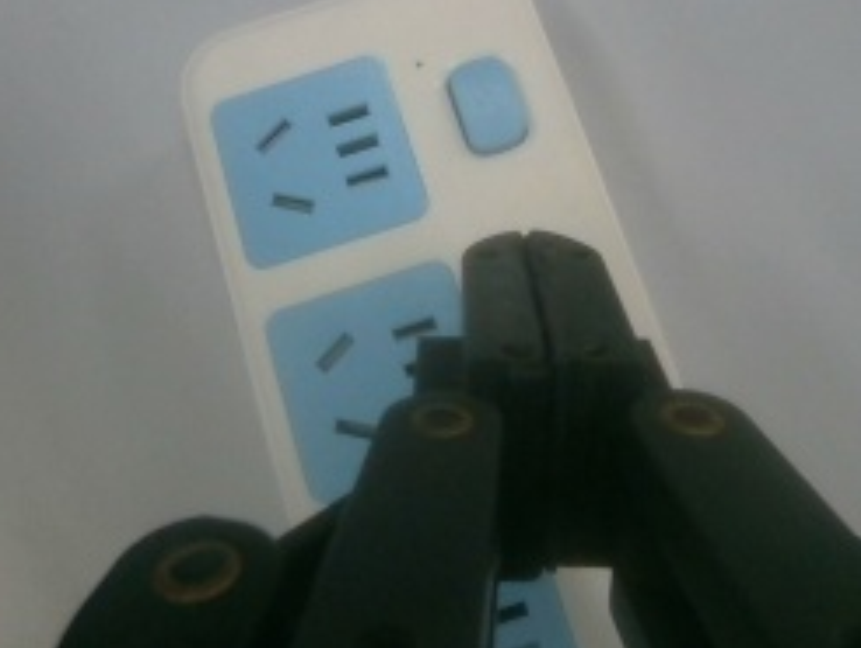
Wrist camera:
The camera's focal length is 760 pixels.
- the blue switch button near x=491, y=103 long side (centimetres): 1.9
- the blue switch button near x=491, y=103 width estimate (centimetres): 1.3
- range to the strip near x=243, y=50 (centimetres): 14.8
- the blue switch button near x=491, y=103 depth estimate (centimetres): 14.3
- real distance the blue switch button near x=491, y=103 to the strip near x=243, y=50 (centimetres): 4.9
